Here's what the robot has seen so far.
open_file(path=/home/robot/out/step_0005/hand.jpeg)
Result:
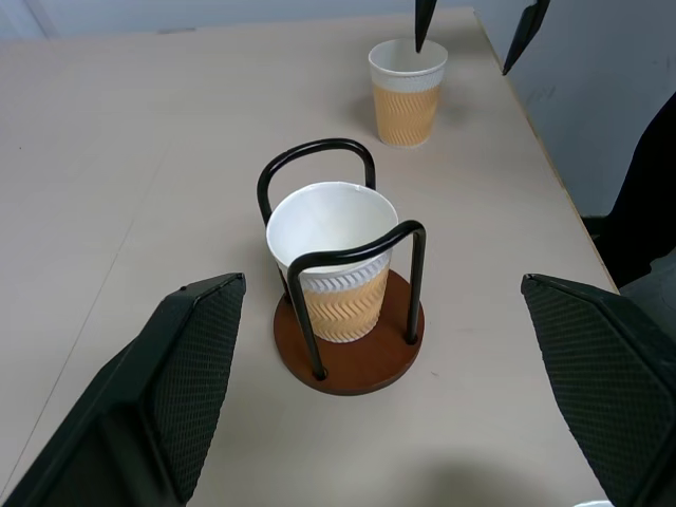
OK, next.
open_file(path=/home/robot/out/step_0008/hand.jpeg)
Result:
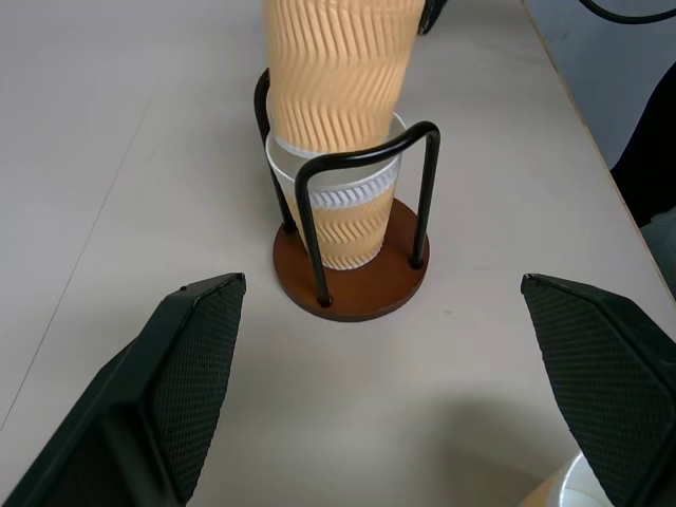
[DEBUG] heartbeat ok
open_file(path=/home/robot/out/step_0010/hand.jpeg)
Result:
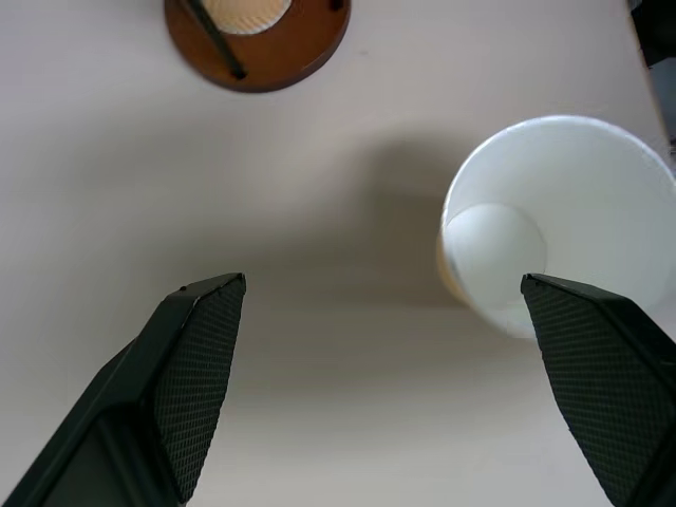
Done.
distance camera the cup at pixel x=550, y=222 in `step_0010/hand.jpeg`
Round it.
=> Roughly 0.20 m from the viewpoint.
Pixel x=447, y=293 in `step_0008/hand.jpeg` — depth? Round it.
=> Close to 0.27 m.
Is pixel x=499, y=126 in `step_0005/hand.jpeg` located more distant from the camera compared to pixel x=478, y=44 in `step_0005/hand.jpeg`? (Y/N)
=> N
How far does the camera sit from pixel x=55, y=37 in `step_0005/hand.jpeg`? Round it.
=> The camera is 0.71 m from pixel x=55, y=37 in `step_0005/hand.jpeg`.
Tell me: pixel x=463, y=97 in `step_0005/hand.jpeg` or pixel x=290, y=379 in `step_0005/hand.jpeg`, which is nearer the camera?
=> pixel x=290, y=379 in `step_0005/hand.jpeg`
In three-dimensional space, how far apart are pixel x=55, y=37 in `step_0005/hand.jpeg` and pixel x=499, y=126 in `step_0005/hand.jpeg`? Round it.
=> My estimate is 0.76 m.
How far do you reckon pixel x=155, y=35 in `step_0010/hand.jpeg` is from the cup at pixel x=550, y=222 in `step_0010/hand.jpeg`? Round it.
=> My estimate is 0.24 m.
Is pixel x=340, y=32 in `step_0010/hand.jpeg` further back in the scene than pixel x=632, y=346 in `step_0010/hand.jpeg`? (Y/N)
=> Y
